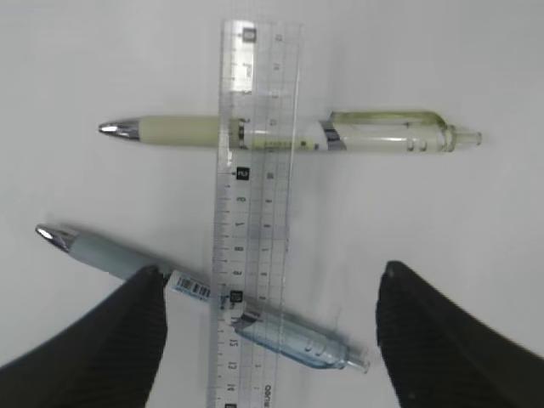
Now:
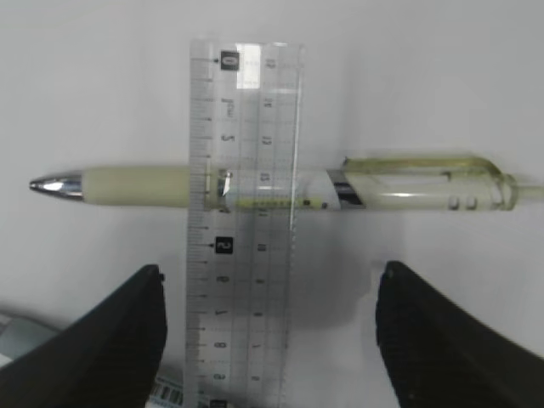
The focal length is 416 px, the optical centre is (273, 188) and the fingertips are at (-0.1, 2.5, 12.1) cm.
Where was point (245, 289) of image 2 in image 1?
[258, 206]
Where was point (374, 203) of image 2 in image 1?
[352, 145]
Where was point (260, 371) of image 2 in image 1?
[267, 269]
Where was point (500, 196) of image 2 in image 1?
[443, 140]
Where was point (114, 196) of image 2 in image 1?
[163, 138]
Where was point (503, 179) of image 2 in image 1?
[447, 128]
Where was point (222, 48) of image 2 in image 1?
[244, 25]
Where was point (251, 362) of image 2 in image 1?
[260, 262]
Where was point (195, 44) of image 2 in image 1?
[224, 22]
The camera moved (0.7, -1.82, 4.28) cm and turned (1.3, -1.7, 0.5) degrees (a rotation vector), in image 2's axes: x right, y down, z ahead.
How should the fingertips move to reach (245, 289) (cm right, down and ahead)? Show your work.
Match in image 1: (258, 206)
Lens distortion: small
Without the rotation = (258, 206) rotated by (-1.3, 1.7, -0.5) degrees = (271, 216)
Disparity in y = 216 − 289 = -73 px
Pixels from centre = 216 − 188 = 28 px
Depth = (focal length × move down − pixels from centre × move ahead) / disparity = (416 × (-1.82) − 28 × 4.28) / (-73) = (-757.12 − 119.84) / (-73) = -876.96 / (-73) = 12.0 cm
Right of the camera = (x − centre x) × depth / focal length = (245 − 273) × 12.0 / 416 = -0.8 cm
Down from the camera = (y − centre y) × depth / focal length = (289 − 188) × 12.0 / 416 = 2.9 cm
Offset = (right, down, depth) − fingertips = (-0.8, 2.9, 12.0) − (-0.1, 2.5, 12.1) = (-0.7, 0.4, -0.1) cm
Would the fingertips close on that exact spot? yes
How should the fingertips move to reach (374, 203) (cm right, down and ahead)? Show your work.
Match in image 1: (352, 145)
Lens distortion: small
Without the rotation = (352, 145) rotated by (-1.3, 1.7, -0.5) degrees = (364, 154)
Disparity in y = 154 − 203 = -49 px
Pixels from centre = 154 − 188 = -34 px
Depth = (focal length × move down − pixels from centre × move ahead) / disparity = (416 × (-1.82) − (-34) × 4.28) / (-49) = (-757.12 − (-145.52)) / (-49) = -611.6 / (-49) = 12.5 cm
Right of the camera = (x − centre x) × depth / focal length = (374 − 273) × 12.5 / 416 = 3.0 cm
Down from the camera = (y − centre y) × depth / focal length = (203 − 188) × 12.5 / 416 = 0.5 cm
Offset = (right, down, depth) − fingertips = (3.0, 0.5, 12.5) − (-0.1, 2.5, 12.1) = (3.1, -2.0, 0.4) cm
Would the fingertips close on that exact spot? maybe
